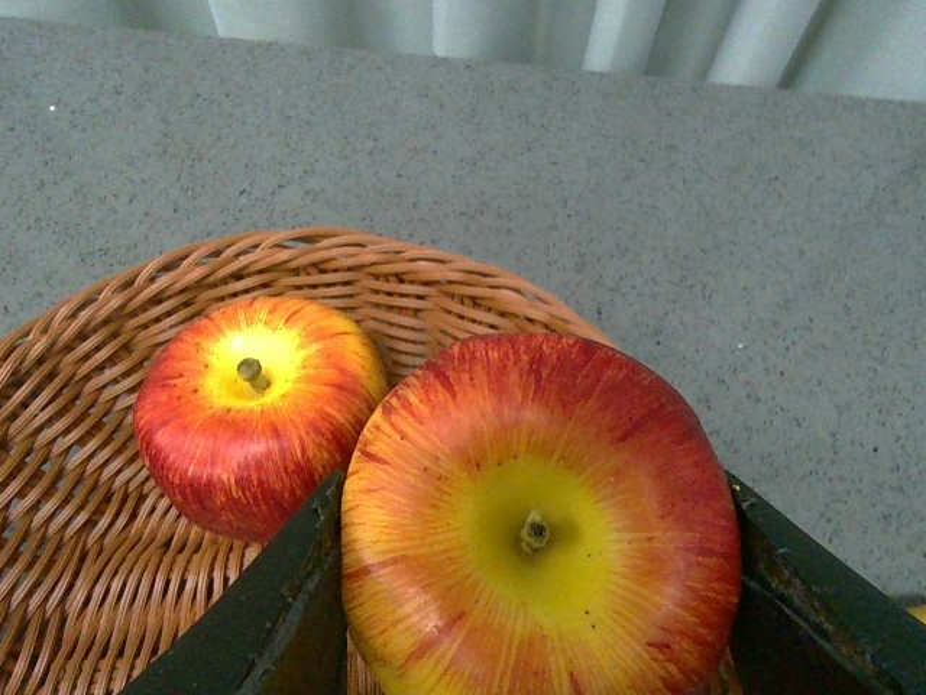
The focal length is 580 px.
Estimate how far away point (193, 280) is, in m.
0.19
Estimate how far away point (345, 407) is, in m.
0.15
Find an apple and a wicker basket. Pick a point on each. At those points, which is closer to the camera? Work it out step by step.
Apple: at (541, 532), depth ≈ 8.0 cm
Wicker basket: at (107, 578), depth ≈ 18.9 cm
Comparison: 8.0 < 18.9
Answer: apple
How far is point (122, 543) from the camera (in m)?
0.20
